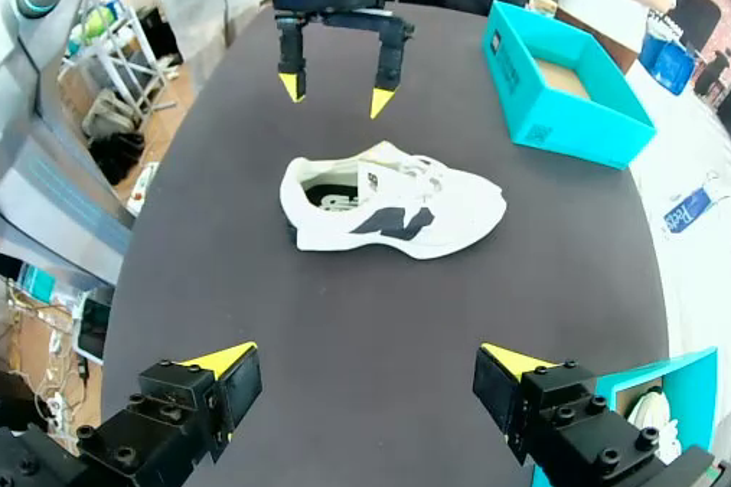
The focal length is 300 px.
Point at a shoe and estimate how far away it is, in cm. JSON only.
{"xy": [392, 198], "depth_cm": 32.7}
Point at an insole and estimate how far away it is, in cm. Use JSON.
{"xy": [335, 198], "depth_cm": 38.1}
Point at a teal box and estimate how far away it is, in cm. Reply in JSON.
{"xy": [606, 128], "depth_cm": 39.6}
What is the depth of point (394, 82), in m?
0.260
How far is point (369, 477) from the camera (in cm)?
28.1
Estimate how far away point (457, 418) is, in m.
0.312
